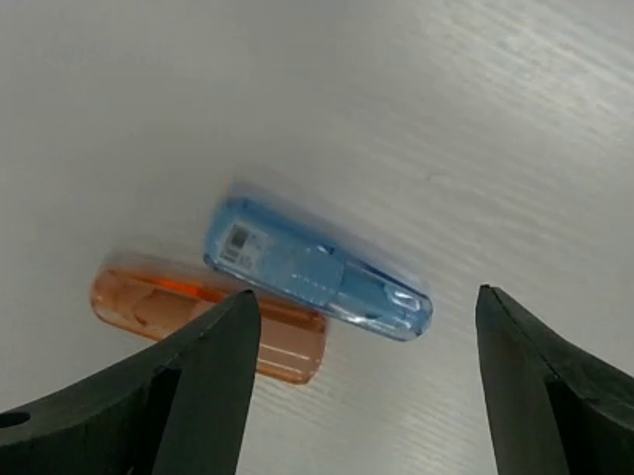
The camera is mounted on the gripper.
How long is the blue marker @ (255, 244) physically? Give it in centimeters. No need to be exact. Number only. 9
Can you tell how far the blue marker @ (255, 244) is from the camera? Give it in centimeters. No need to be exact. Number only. 22
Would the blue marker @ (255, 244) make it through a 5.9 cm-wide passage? yes
